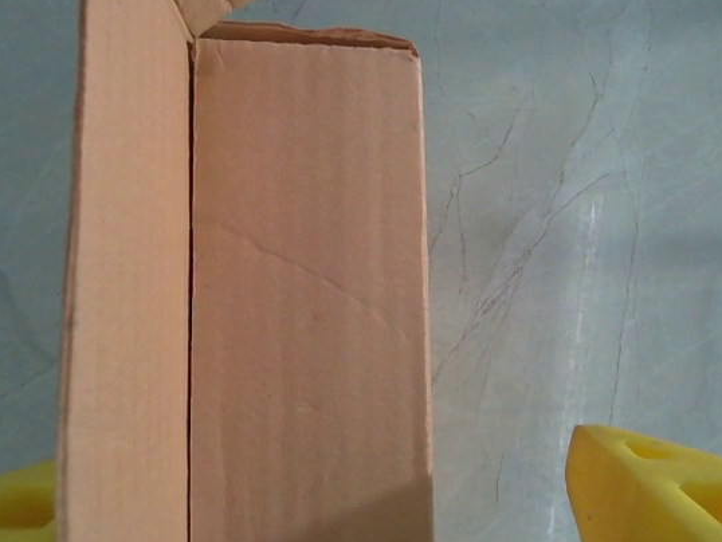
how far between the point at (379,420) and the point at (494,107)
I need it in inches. 6in.
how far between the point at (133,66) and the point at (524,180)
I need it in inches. 6in.
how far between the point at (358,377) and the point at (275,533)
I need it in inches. 1in.
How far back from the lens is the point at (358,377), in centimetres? 8cm.
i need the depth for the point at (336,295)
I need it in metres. 0.08m.
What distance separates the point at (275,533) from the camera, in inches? 3in.
